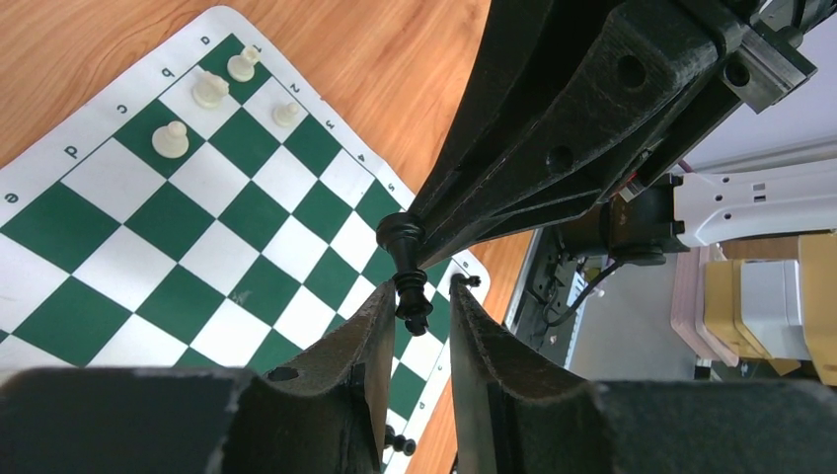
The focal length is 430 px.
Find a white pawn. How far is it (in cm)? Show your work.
Position in the image: (170, 142)
Opposite edges: (170, 122), (170, 158)
Apparent span = 158 − 122 = 36 px
Physical span ≈ 2.3 cm
Distance from the camera = focal length × physical span ÷ apparent span = 430 × 2.3 ÷ 36 = 27.5 cm
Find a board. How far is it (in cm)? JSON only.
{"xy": [192, 261], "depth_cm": 27.0}
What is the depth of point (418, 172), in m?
0.403
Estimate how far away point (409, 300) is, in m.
0.145
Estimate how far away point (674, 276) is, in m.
0.766
